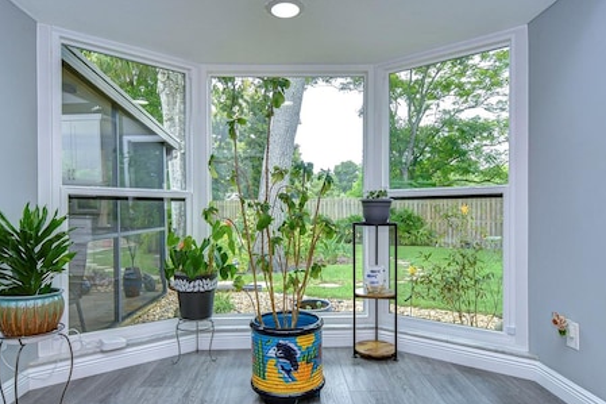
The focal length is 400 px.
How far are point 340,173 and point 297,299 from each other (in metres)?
1.13

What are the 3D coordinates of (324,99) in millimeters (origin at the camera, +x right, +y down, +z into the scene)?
(156, -778, 3039)

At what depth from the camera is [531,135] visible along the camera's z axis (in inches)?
97.1

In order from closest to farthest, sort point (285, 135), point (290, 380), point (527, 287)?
point (290, 380) < point (527, 287) < point (285, 135)

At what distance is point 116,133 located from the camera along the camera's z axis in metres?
2.61

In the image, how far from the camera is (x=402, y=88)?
9.74 ft

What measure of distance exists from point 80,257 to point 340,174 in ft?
6.11

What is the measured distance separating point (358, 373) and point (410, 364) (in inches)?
15.5

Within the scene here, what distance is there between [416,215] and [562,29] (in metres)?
1.36

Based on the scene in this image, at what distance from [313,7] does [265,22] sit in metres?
0.32

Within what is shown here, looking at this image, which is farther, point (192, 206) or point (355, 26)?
point (192, 206)

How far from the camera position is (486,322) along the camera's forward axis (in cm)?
268

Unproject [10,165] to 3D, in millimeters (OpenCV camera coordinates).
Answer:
(-1570, -196, 2055)

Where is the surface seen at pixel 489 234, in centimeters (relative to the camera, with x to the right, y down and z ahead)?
(120, 21, 267)

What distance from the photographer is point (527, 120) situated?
2.49 meters

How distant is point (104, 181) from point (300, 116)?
145 cm

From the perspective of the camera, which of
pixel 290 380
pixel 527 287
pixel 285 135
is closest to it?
pixel 290 380

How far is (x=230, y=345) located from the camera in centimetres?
286

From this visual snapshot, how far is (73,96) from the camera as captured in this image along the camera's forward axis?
7.99 feet

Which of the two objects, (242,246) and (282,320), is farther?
(242,246)

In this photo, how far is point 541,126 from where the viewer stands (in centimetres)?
237

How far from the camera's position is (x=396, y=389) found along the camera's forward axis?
2289mm

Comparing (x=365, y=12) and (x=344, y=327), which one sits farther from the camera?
(x=344, y=327)
